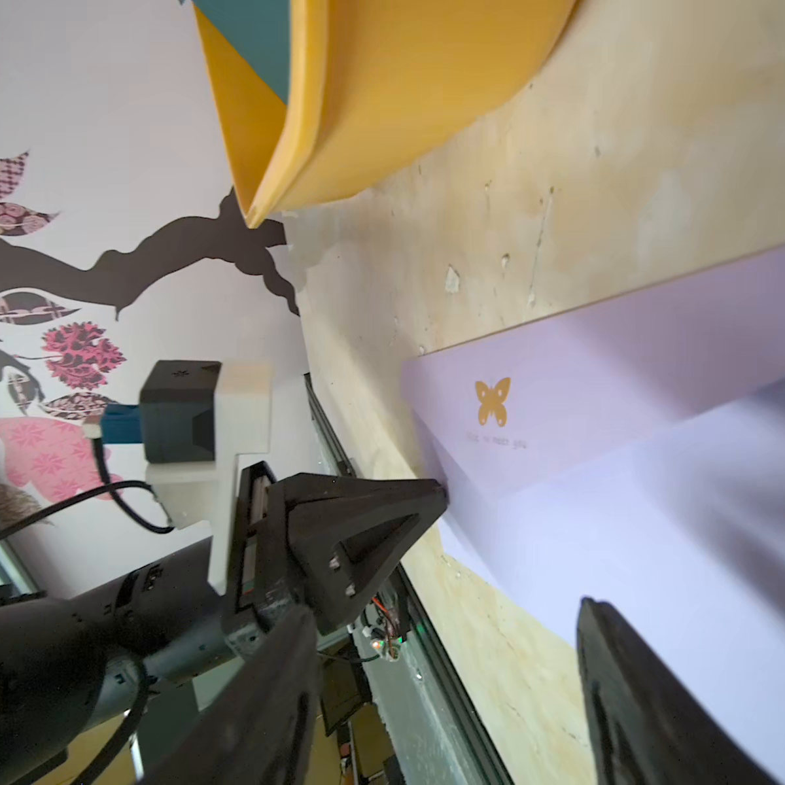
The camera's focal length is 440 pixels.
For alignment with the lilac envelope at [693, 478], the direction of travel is right.
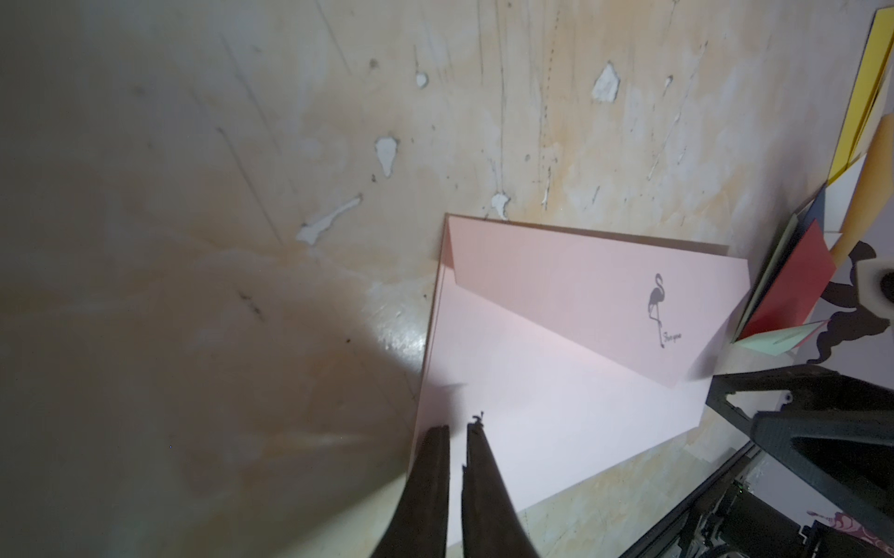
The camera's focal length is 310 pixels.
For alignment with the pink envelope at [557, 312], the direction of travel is right.
